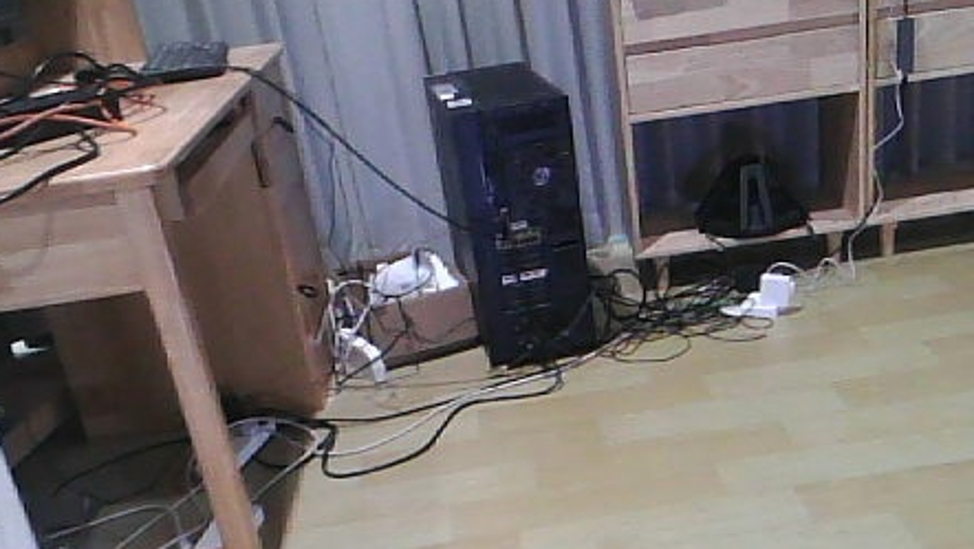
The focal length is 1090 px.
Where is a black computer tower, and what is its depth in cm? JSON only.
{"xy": [505, 153], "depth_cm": 227.9}
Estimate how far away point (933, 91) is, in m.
3.008
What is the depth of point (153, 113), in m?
1.752
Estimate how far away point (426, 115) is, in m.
2.923
